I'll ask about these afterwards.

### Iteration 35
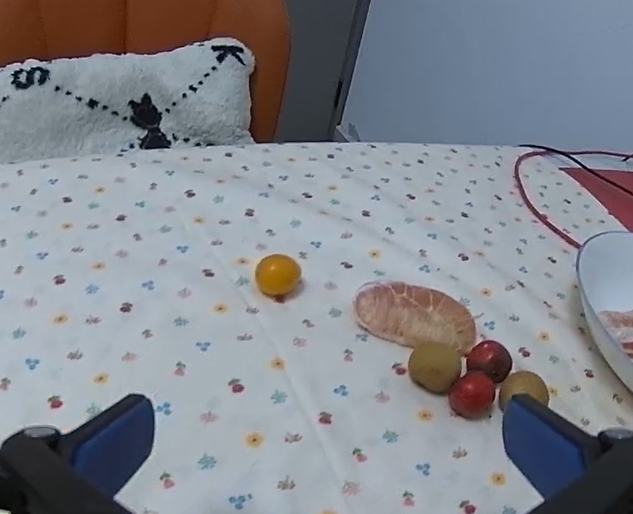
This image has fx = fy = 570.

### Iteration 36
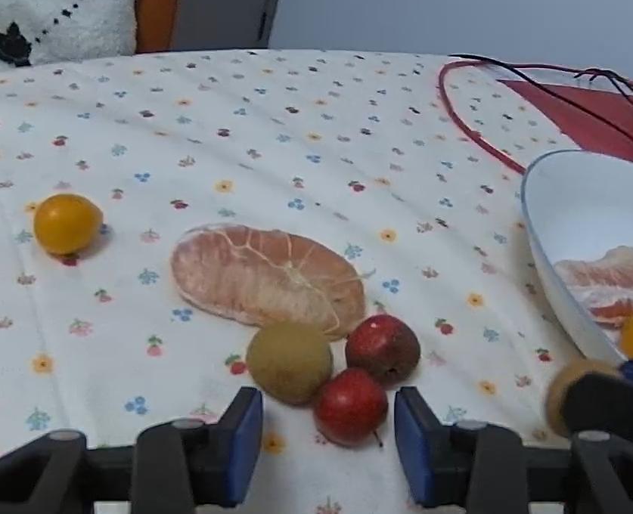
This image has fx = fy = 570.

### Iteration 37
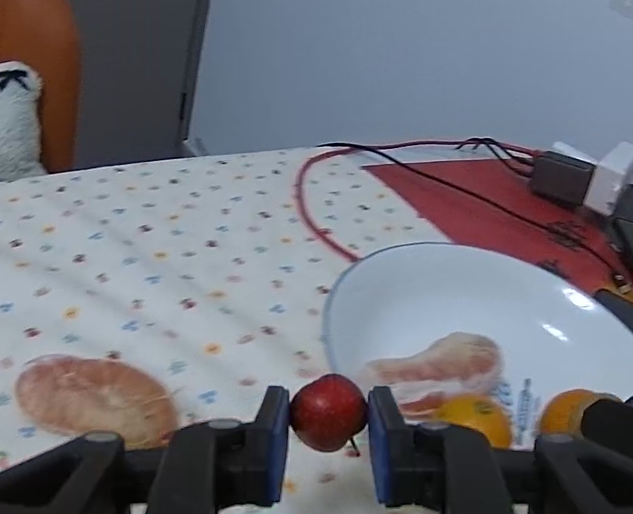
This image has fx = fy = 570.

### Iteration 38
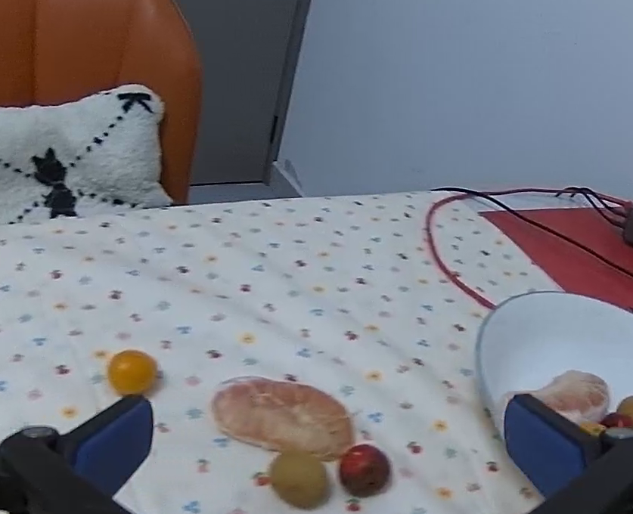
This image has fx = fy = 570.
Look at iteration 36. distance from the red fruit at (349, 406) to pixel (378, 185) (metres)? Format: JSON {"answer_m": 0.151}
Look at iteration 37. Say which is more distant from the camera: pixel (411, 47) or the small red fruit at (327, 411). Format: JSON {"answer": "pixel (411, 47)"}
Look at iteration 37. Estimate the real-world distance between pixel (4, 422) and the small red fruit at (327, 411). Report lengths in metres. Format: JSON {"answer_m": 0.166}
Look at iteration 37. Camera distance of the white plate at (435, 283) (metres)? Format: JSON {"answer_m": 0.339}
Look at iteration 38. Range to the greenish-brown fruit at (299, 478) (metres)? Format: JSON {"answer_m": 0.240}
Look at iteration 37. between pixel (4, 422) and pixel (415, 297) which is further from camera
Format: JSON {"answer": "pixel (415, 297)"}
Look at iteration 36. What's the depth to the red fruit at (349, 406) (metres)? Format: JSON {"answer_m": 0.165}
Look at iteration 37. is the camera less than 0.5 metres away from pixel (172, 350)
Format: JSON {"answer": true}
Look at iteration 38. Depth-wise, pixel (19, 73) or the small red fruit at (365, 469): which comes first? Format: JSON {"answer": "small red fruit at (365, 469)"}
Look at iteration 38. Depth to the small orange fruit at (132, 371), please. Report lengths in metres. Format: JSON {"answer_m": 0.276}
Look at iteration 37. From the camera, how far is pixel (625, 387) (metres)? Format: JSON {"answer_m": 0.292}
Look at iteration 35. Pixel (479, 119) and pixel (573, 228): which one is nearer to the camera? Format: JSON {"answer": "pixel (573, 228)"}
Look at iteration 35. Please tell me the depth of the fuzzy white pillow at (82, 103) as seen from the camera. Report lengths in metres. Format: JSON {"answer_m": 0.643}
